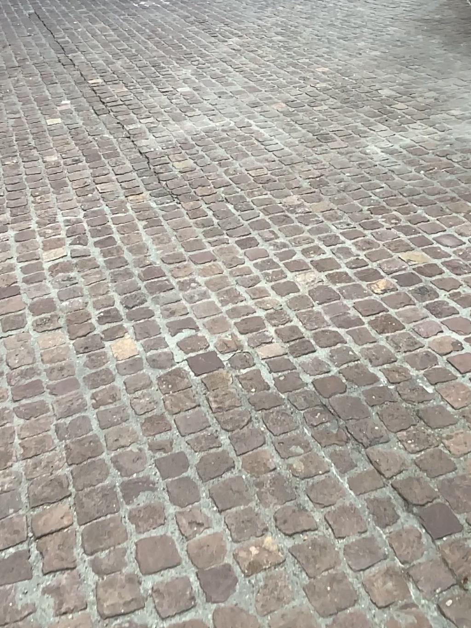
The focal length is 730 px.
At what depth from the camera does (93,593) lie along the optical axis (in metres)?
1.67

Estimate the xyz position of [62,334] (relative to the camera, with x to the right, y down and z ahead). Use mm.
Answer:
(-598, 71, 2553)

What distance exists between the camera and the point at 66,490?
1.93 meters

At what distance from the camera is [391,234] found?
2.98 m

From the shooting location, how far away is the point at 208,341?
245 cm

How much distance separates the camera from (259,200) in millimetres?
3325

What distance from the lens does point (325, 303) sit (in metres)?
2.58

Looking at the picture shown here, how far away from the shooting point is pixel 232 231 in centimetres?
308

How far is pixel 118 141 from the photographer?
4138 millimetres

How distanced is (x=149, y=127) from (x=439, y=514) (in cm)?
313

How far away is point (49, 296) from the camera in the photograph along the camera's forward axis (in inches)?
109

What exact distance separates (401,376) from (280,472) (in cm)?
53

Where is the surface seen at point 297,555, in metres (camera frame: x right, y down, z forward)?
(0.14, 0.55, 1.71)

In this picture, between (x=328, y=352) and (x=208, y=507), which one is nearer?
(x=208, y=507)

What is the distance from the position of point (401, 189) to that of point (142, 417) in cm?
181

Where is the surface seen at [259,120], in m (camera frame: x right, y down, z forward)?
(0.14, -1.14, 4.26)

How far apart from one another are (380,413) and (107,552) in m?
0.83

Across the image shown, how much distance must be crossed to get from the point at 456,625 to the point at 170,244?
189cm

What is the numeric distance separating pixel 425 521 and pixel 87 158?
9.35 ft
